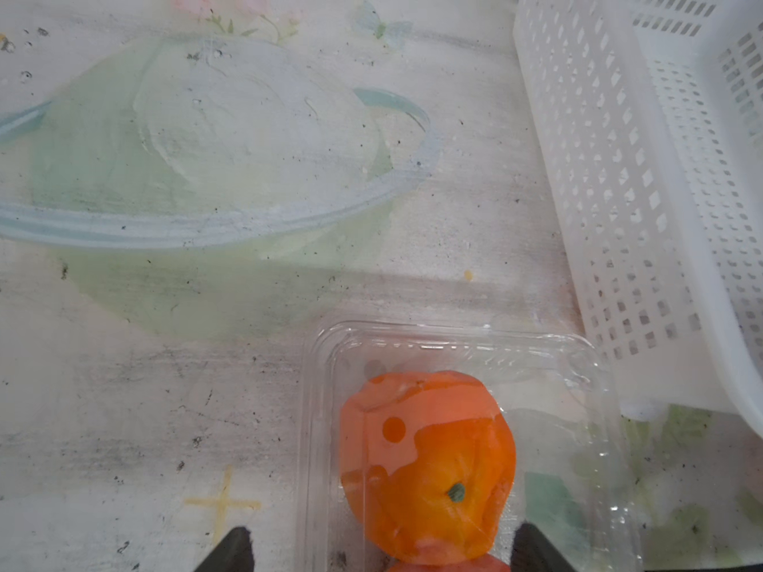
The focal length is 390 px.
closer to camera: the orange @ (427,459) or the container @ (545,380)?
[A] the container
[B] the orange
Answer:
[B]
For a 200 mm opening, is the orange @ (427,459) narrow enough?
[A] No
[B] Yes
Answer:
[B]
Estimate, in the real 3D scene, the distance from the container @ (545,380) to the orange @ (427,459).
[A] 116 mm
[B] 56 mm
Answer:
[A]
